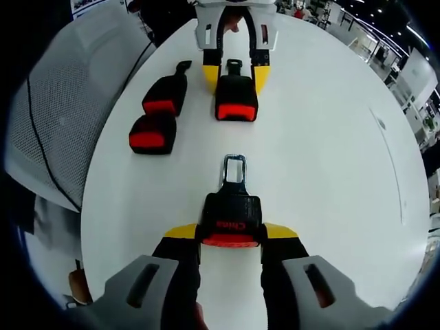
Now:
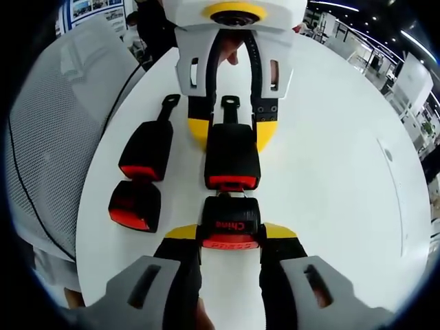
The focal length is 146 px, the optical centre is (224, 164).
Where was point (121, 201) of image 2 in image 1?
[143, 125]
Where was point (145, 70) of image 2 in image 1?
[156, 45]
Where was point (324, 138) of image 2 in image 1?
[317, 97]
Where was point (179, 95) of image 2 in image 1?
[190, 61]
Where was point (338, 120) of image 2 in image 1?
[331, 88]
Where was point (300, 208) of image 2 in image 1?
[295, 141]
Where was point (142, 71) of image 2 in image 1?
[154, 46]
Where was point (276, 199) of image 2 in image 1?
[274, 132]
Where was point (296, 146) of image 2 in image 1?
[290, 99]
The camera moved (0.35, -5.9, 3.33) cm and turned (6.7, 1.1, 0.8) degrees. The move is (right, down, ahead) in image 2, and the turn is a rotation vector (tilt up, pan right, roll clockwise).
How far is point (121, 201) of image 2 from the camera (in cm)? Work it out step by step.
In image 1: (143, 125)
Lens distortion: too large to triangulate
Depth by eye ≈ 10.8 cm
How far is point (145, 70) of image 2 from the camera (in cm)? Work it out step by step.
In image 1: (156, 45)
Lens distortion: too large to triangulate
Depth by eye ≈ 28.0 cm
